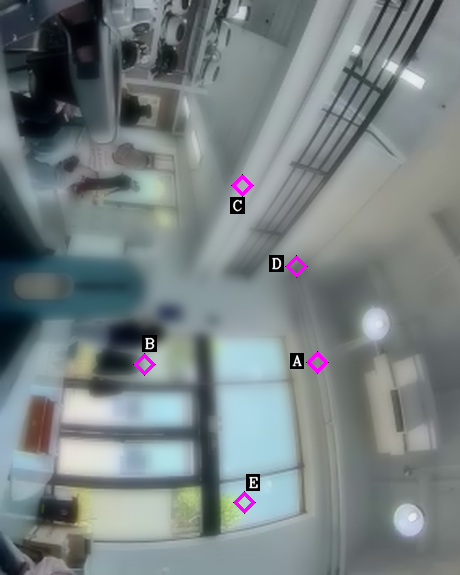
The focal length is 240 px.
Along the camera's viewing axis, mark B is 3.76 m out.
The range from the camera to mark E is 3.38 m.
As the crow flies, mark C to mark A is 3.35 m.
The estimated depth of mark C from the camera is 3.16 m.
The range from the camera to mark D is 5.33 m.
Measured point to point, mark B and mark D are 3.64 m apart.
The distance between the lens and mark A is 4.55 m.
